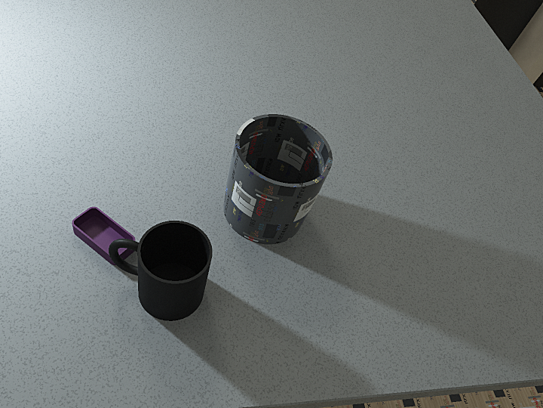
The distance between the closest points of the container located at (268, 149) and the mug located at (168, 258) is 8.0 cm.
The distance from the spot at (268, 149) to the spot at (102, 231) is 24.5 cm.
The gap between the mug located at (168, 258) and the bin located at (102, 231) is 1.2 cm.
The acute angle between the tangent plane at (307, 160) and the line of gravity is 1 deg.
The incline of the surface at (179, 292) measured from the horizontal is 90 deg.
